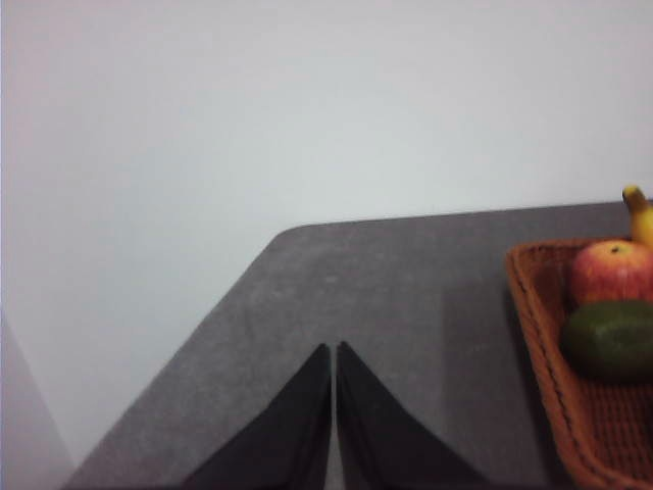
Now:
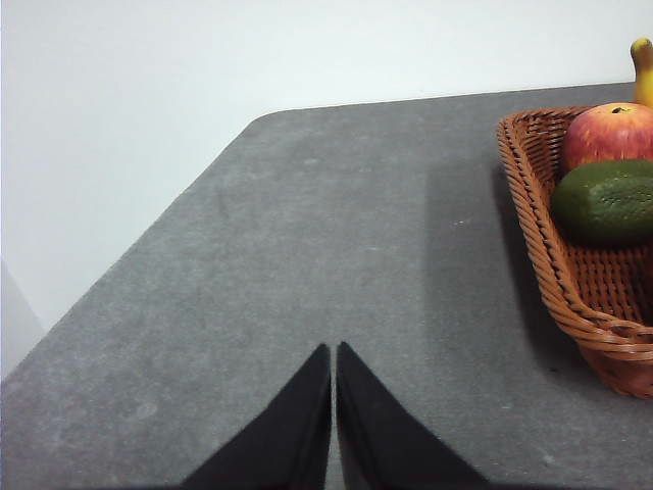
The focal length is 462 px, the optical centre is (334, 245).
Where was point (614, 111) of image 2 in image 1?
[613, 250]
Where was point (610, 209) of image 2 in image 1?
[616, 350]
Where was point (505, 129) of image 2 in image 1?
[512, 261]
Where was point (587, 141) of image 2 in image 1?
[590, 277]
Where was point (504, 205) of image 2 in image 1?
[517, 331]
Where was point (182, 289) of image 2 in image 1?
[210, 417]
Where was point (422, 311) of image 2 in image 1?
hidden
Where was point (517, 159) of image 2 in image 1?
[525, 295]
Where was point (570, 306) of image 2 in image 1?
[583, 462]
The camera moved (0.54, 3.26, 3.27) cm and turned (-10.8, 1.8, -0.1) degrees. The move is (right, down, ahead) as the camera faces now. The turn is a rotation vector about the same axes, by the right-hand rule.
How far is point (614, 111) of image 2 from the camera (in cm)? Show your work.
In image 1: (613, 250)
Lens distortion: small
Without the rotation = (613, 250) rotated by (10.8, -1.8, 0.1) degrees = (598, 163)
Shift in y = 163 - 111 = 52 px
Pixels from centre = 163 - 245 = -82 px
Depth = (focal length * move down - pixels from centre * move ahead) / shift = (462 * 3.26 - (-82) * 3.27) / 52 = (1506.12 - (-268.14)) / 52 = 1774.26 / 52 = 34.1 cm
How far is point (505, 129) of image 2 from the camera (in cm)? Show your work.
In image 1: (512, 261)
Lens distortion: small
Without the rotation = (512, 261) rotated by (10.8, -1.8, 0.1) degrees = (497, 174)
Shift in y = 174 - 129 = 45 px
Pixels from centre = 174 - 245 = -71 px
Depth = (focal length * move down - pixels from centre * move ahead) / shift = (462 * 3.26 - (-71) * 3.27) / 45 = (1506.12 - (-232.17)) / 45 = 1738.29 / 45 = 38.6 cm
